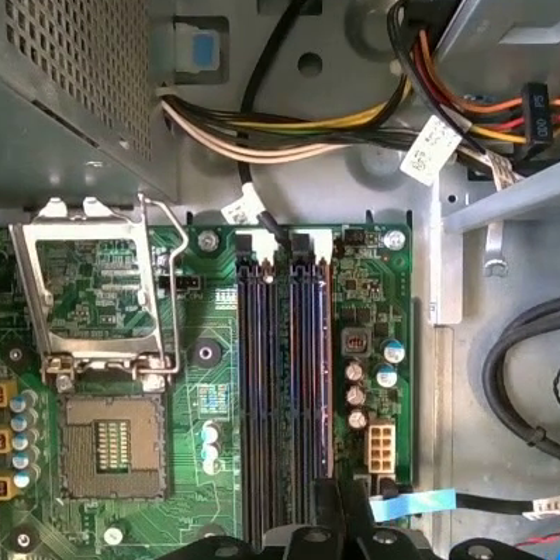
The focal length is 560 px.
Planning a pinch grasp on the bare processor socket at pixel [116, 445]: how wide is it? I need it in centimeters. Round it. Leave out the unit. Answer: 4
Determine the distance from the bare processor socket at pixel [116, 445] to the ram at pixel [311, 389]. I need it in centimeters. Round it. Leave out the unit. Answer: 8
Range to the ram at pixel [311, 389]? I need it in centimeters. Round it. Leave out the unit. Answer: 21
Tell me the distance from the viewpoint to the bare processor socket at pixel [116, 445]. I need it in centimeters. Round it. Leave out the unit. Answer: 22
